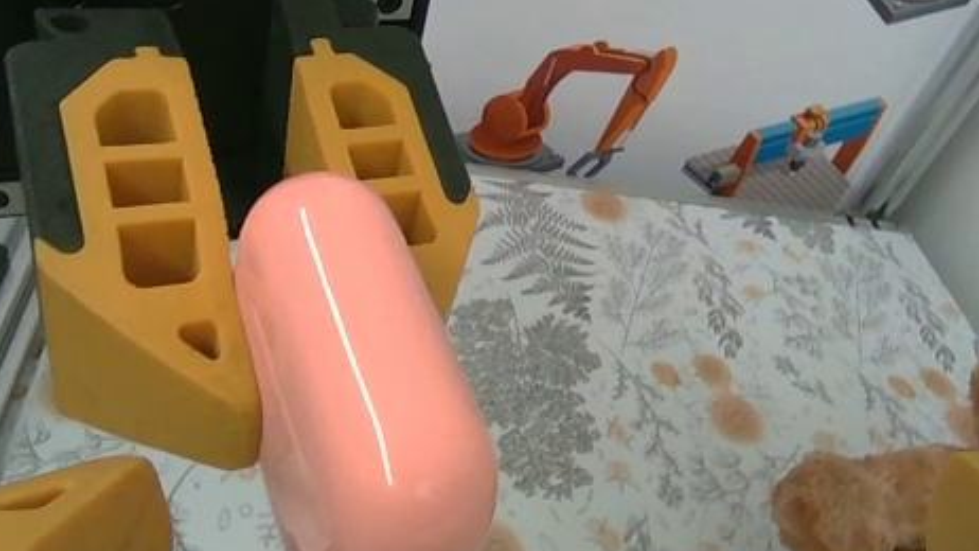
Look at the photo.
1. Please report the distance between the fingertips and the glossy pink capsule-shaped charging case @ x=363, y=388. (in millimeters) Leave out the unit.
26
